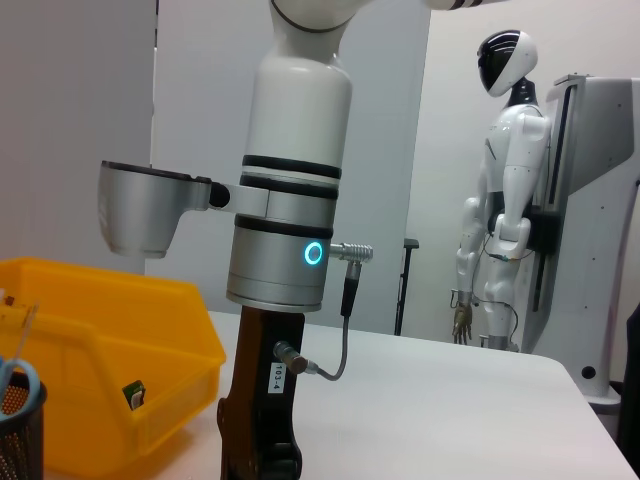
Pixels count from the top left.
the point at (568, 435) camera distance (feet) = 1.9
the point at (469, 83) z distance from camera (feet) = 8.0
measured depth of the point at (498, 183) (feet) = 6.7
